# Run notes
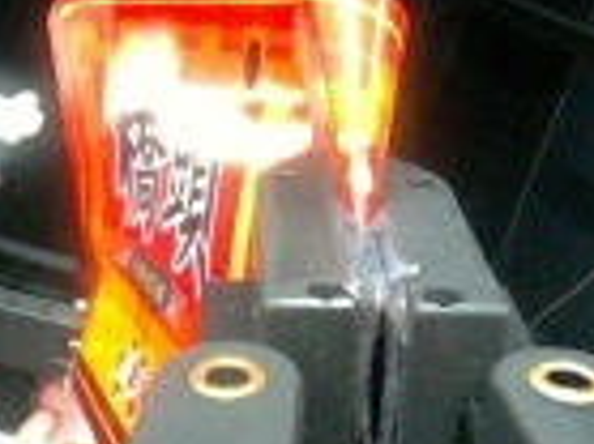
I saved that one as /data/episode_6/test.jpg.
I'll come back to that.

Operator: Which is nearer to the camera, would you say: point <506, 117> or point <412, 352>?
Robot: Point <412, 352>
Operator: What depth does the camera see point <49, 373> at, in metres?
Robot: 0.271 m
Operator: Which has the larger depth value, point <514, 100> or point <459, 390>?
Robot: Point <514, 100>
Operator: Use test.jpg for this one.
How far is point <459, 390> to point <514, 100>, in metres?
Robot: 1.632 m
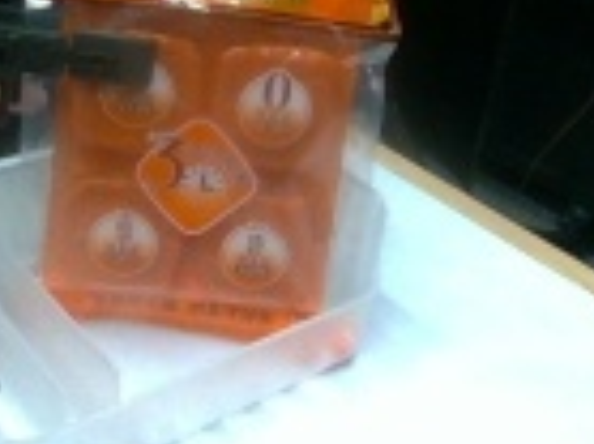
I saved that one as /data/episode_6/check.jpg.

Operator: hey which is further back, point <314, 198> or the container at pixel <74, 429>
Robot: Point <314, 198>
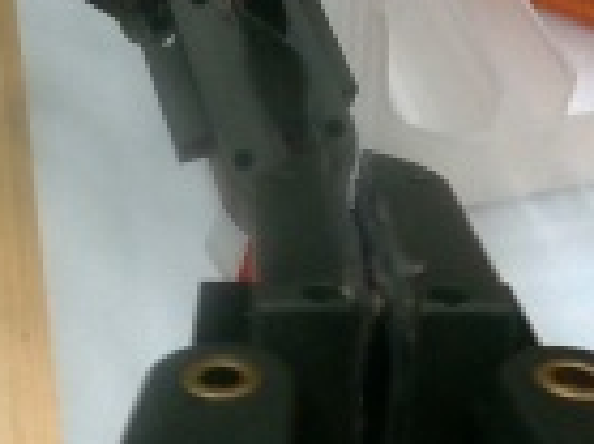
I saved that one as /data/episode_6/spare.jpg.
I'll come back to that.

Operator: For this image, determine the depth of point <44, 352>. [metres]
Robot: 0.309 m
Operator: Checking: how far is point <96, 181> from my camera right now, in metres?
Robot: 0.336 m
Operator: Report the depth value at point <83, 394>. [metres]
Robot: 0.287 m
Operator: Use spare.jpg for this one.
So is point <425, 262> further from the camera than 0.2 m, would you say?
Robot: No
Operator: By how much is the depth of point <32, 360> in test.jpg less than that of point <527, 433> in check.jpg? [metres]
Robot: 0.218 m
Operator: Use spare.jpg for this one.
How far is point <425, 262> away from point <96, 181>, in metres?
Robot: 0.264 m
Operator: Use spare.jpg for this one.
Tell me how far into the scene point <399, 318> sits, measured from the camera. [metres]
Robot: 0.083 m
